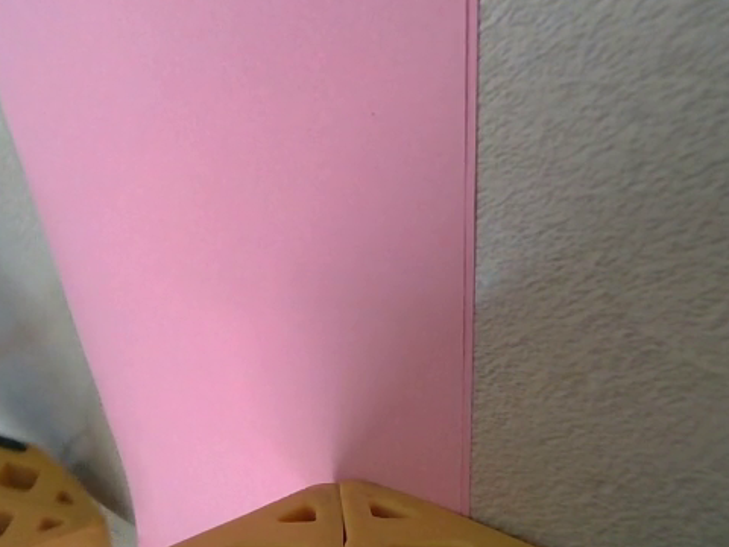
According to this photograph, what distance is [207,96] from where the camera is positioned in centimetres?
7.5

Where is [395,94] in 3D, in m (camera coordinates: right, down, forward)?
(0.003, -0.017, 0.057)

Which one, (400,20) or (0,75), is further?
(0,75)

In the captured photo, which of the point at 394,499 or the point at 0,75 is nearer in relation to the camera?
the point at 394,499

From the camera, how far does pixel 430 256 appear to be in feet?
0.205

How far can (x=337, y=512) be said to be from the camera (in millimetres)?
78

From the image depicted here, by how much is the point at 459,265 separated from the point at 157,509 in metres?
0.126

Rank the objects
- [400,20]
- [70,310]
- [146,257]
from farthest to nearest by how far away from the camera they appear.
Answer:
1. [70,310]
2. [146,257]
3. [400,20]

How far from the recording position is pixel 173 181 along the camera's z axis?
0.087 m

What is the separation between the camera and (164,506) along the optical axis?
14.5 centimetres

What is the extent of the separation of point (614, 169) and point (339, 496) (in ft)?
0.191

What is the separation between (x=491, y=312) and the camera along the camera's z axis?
6.1 cm

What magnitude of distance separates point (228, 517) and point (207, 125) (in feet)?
0.273

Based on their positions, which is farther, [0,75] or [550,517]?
[0,75]

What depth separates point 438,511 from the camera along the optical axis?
78 millimetres

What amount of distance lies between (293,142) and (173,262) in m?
0.038

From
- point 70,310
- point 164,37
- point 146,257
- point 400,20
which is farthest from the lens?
point 70,310

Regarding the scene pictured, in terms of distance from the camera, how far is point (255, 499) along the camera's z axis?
0.363 ft

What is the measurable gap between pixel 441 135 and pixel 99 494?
175 millimetres

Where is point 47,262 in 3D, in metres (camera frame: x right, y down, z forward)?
(-0.070, -0.003, 0.131)

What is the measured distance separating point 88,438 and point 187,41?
0.431 ft

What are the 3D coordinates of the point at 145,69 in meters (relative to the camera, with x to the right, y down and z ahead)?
(-0.030, -0.028, 0.081)

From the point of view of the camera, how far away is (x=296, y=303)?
80 millimetres
